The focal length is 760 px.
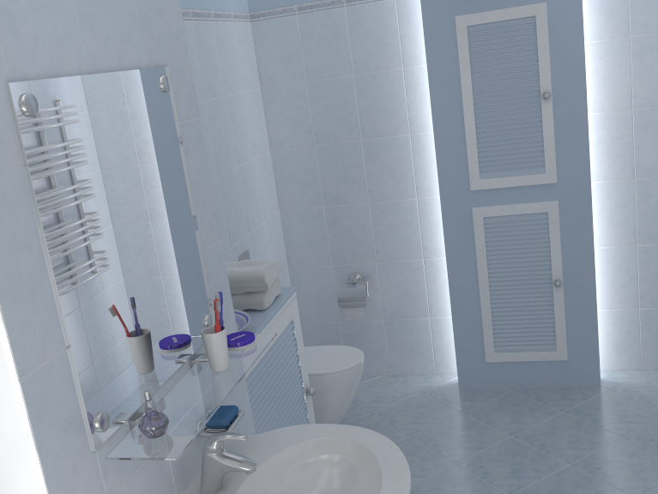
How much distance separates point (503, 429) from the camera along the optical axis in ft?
11.6

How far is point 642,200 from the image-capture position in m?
3.74

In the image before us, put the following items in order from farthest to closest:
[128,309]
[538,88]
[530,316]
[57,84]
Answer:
[530,316] → [538,88] → [128,309] → [57,84]

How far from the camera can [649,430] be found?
11.1 ft

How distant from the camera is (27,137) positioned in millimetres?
1285

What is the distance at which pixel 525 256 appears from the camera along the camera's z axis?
3.74 meters

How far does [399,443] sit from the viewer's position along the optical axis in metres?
3.54

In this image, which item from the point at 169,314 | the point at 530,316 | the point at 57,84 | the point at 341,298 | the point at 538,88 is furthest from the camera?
the point at 341,298

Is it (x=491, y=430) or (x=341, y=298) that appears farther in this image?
(x=341, y=298)

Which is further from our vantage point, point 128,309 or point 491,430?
point 491,430

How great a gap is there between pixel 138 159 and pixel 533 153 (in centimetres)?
239

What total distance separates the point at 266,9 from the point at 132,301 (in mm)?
2684

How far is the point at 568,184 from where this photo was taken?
142 inches

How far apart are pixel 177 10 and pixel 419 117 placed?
7.01 feet

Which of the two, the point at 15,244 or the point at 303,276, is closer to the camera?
the point at 15,244

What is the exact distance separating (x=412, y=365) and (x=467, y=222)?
94cm

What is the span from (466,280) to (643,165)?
1001 millimetres

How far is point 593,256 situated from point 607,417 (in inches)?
29.7

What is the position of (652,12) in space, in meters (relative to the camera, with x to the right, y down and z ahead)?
(1.47, -1.06, 3.51)

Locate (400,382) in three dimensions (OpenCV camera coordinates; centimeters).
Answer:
(39, 75, 419)

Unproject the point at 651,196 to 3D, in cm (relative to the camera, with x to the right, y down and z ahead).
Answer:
(156, -24, 372)

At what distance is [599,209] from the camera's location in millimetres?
3792

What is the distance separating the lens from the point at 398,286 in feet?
13.6
